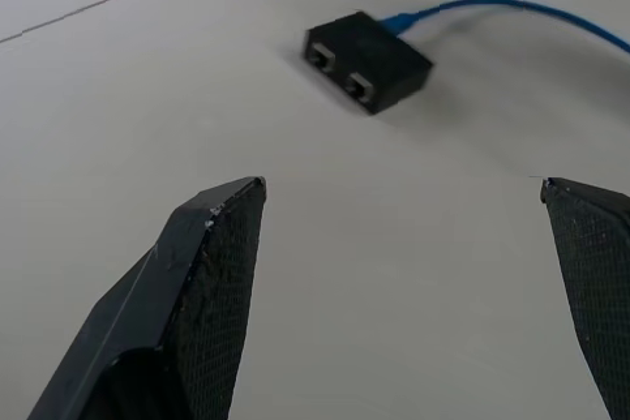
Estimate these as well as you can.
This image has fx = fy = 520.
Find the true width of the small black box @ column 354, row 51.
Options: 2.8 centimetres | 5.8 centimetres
5.8 centimetres
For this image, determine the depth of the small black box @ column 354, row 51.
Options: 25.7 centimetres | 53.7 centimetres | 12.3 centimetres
25.7 centimetres
